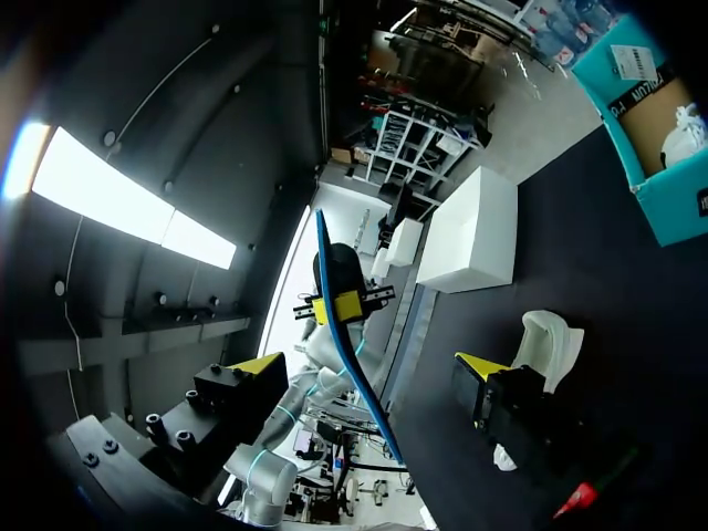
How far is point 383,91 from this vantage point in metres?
2.470

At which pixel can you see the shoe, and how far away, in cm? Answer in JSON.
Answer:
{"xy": [550, 337], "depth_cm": 25.9}

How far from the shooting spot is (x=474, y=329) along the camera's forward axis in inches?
24.23

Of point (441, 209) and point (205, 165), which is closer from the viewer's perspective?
point (441, 209)

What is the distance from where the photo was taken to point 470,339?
613 mm

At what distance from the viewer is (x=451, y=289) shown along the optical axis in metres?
0.765

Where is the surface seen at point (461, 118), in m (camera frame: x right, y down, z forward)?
(1.279, -2.156, 2.569)

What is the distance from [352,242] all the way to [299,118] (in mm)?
2766

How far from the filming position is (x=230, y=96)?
6.262ft

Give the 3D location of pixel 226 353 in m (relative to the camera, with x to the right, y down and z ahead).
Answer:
(-3.316, 1.862, 4.358)

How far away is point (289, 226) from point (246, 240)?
106.0 cm

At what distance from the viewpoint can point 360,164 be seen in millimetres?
4941

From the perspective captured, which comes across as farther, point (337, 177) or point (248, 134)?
point (337, 177)

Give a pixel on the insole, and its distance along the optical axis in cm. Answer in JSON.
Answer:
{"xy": [342, 343], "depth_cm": 18.8}

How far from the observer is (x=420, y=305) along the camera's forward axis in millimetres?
1140

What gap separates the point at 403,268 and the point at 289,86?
322.5 centimetres

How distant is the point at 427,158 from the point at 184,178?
4.065 metres

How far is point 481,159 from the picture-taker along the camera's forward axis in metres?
2.606

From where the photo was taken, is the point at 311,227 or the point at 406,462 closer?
the point at 406,462
